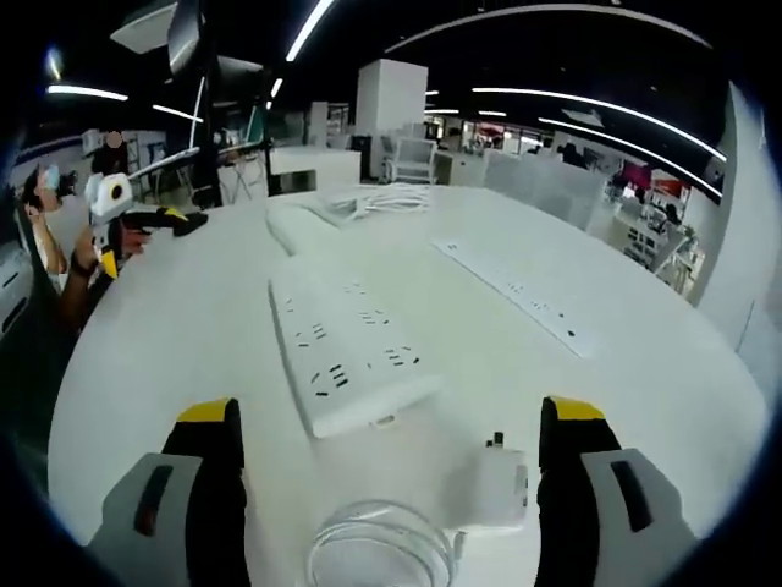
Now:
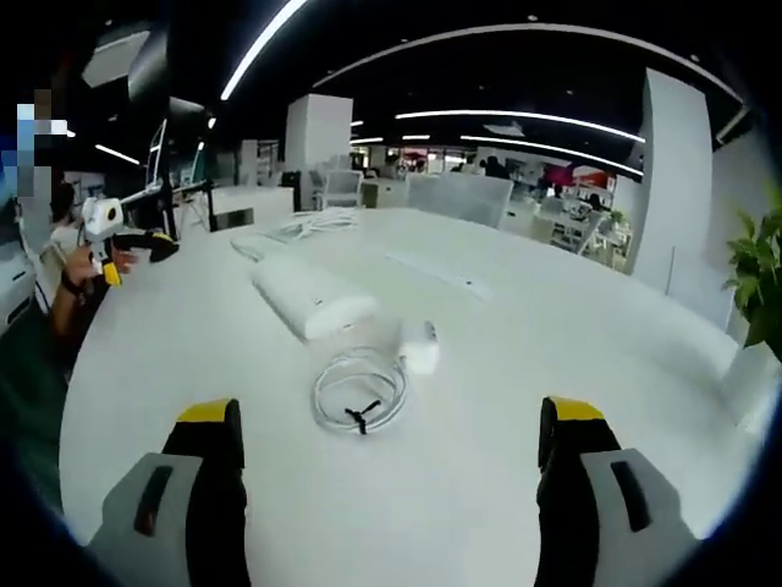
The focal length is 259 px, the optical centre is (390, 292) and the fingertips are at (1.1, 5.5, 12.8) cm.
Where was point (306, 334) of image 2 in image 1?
[314, 431]
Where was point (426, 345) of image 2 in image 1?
[505, 531]
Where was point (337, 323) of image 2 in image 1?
[370, 415]
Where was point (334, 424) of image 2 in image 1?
out of view
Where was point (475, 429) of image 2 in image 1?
out of view
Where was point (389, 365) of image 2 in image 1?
[433, 545]
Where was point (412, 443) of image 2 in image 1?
out of view
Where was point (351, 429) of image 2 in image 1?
out of view
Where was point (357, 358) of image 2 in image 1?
[381, 527]
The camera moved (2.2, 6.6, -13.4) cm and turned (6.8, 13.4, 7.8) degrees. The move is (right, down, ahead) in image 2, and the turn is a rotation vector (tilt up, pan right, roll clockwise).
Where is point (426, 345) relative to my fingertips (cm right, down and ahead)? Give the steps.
In image 1: (505, 531)
Lens distortion: too large to triangulate
Depth by eye: about 20.6 cm
Right of the camera = (x - centre x) * depth / focal length = (426 - 390) * 20.6 / 259 = 2.9 cm
Down from the camera = (y - centre y) * depth / focal length = (345 - 292) * 20.6 / 259 = 4.2 cm
From the fingertips = (right, down, depth) - fingertips = (2.9, 4.2, 20.6) - (1.1, 5.5, 12.8) = (1.8, -1.3, 7.8) cm
Between the fingers? no
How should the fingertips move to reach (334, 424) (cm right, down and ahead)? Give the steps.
In image 1: out of view, so can't triangulate
Depth by eye: about 16.1 cm
Right of the camera: about -4.0 cm
Down from the camera: about 9.3 cm
From the fingertips = (right, down, depth) - fingertips = (-4.0, 9.3, 16.1) - (1.1, 5.5, 12.8) = (-5.1, 3.8, 3.3) cm
Between the fingers? no
